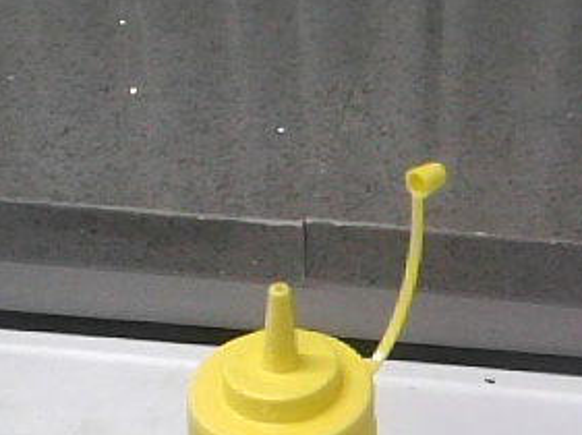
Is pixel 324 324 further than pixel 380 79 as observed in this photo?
No

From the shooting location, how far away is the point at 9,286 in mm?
627

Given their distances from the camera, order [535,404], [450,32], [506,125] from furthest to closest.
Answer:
[450,32]
[506,125]
[535,404]

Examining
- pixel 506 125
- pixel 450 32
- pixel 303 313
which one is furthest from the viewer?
pixel 450 32

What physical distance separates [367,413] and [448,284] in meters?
0.247

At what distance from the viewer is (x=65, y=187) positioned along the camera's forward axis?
23.57 inches

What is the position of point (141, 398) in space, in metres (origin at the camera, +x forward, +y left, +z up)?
(0.580, 0.082, -0.101)

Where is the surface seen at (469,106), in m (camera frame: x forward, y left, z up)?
(0.686, -0.121, 0.076)

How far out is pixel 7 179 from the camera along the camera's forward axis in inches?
23.91

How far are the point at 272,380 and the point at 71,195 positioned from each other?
0.301 meters

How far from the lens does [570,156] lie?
2.030 feet

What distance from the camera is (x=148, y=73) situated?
74.5 cm

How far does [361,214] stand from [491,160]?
0.105 meters

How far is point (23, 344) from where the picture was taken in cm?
62.7

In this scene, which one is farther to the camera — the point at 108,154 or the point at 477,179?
the point at 108,154

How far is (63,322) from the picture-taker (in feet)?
2.097

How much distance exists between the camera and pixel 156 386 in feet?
1.930

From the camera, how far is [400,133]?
2.143 feet

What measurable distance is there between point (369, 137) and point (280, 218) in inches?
4.47

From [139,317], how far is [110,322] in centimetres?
2.1

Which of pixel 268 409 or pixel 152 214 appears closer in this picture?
pixel 268 409

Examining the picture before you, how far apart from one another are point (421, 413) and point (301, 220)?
0.125 meters

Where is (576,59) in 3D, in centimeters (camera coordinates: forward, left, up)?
(75.8, -21.6, 12.0)
